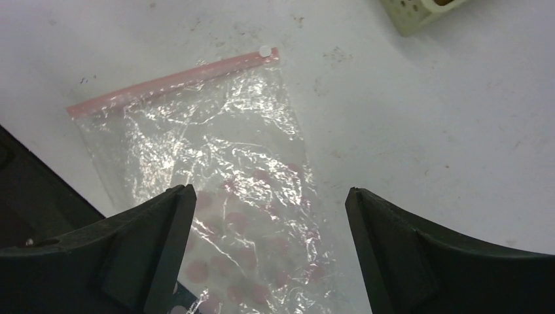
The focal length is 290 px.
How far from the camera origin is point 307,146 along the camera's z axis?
1.190 feet

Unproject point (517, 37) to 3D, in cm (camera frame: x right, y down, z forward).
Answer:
(32.3, -15.9, 37.5)

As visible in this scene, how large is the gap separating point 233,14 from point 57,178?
30.4 cm

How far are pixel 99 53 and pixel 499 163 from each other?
1.767 ft

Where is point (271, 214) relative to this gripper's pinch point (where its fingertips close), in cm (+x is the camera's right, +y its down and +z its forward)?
(-0.1, 5.5, 21.0)

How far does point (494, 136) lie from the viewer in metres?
0.37

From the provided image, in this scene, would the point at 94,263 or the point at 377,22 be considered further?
the point at 377,22

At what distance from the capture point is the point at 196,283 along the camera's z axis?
13.97 inches

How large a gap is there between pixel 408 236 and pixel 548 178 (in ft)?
1.43

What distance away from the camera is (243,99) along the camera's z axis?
0.36 m

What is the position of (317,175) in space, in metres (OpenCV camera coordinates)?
(0.053, 0.024, 0.362)

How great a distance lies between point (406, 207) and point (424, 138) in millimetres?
93

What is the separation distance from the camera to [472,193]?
1.210ft

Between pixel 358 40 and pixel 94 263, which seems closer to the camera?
pixel 94 263

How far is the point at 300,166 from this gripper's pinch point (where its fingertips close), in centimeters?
21.6

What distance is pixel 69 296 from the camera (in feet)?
0.20

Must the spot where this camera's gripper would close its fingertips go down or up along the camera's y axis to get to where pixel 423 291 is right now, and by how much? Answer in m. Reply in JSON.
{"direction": "down", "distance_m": 0.017}

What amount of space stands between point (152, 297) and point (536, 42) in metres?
0.52

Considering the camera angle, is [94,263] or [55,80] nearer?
[94,263]

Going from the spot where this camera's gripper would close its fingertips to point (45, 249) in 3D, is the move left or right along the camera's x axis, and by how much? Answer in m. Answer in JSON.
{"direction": "left", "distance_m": 0.048}

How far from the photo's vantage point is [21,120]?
35.1 cm

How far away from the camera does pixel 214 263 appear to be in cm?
35.6

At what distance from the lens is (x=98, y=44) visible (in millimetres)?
356

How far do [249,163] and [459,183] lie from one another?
274mm

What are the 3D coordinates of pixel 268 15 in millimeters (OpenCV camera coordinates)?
(-9, -182, 364)
